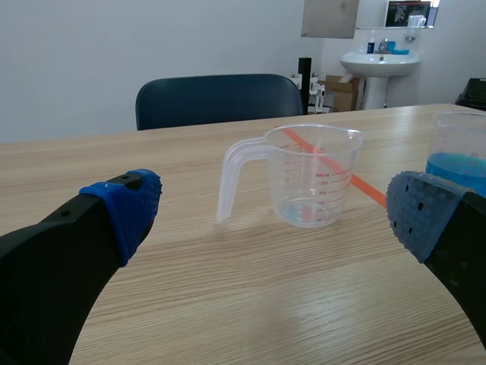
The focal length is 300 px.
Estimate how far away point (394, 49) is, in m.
2.284
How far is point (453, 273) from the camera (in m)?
0.083
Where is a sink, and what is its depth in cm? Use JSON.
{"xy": [380, 57], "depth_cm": 224.4}
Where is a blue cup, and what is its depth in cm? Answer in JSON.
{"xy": [459, 156], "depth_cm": 33.0}
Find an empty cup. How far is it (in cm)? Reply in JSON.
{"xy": [311, 175], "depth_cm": 26.4}
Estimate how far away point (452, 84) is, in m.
2.260
